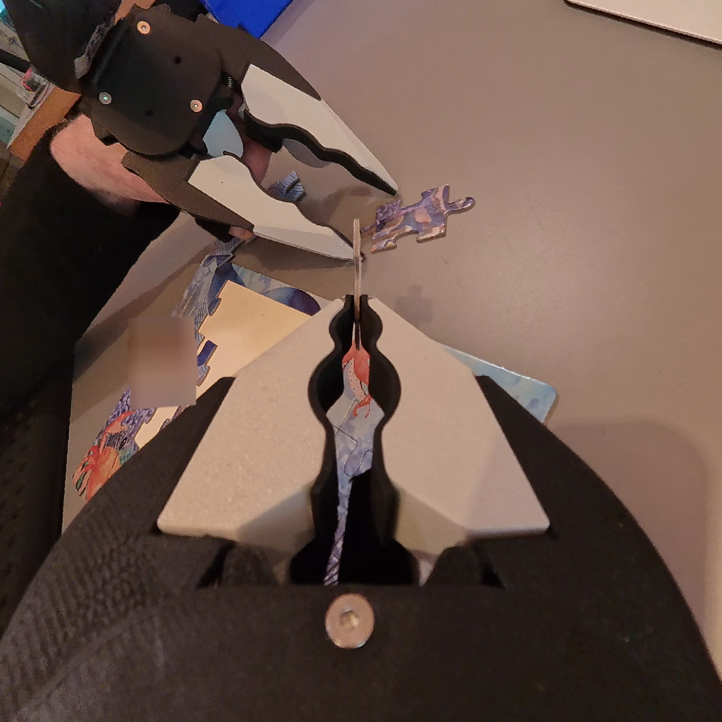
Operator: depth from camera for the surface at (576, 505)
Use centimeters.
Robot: approx. 6.9cm
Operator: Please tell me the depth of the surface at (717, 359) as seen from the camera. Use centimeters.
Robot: approx. 13.7cm
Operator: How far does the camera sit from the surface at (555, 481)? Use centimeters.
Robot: approx. 7.3cm
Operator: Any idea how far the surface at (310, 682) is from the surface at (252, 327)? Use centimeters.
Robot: approx. 25.0cm
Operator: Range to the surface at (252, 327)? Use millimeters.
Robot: approx. 280mm
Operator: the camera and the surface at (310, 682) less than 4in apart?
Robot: yep
